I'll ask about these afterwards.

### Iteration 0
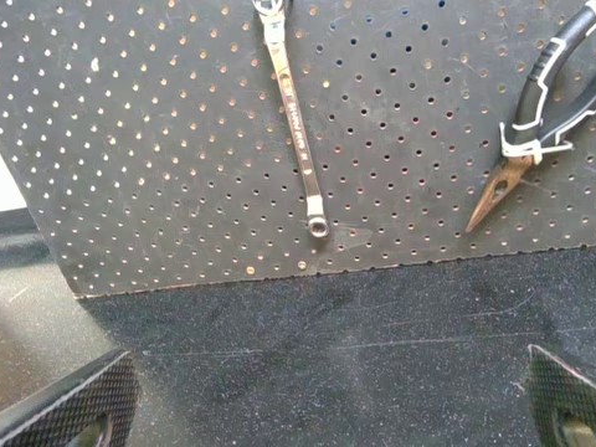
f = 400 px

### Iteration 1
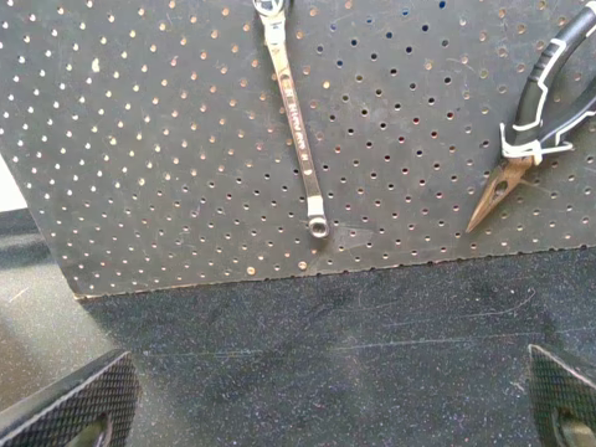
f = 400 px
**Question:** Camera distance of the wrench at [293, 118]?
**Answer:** 0.314 m

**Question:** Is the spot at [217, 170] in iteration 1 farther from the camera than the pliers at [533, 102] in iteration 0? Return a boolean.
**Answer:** True

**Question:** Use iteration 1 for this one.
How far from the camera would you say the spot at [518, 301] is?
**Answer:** 0.296 m

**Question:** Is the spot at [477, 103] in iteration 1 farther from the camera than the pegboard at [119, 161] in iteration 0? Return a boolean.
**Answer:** False

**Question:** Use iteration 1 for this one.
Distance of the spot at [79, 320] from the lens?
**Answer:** 0.413 m

